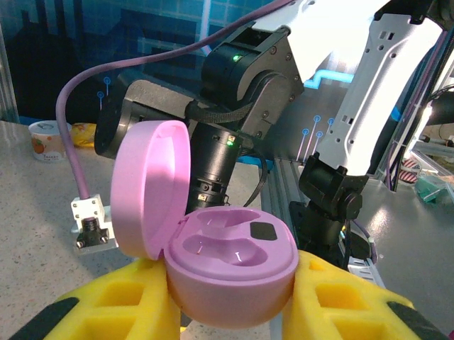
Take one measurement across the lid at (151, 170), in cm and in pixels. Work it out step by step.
Real span ≈ 3.8 cm
Edges: (143, 257), (156, 121)
Span in the image = √((156 - 143)² + (257 - 121)²) = 137 px
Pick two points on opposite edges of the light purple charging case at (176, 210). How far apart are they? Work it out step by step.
Real span ≈ 5.9 cm
Edges: (117, 152), (278, 311)
Span in the image = √((278 - 117)² + (311 - 152)²) = 226 px
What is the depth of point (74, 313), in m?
0.065
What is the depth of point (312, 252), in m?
0.426
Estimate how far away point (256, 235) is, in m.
0.085
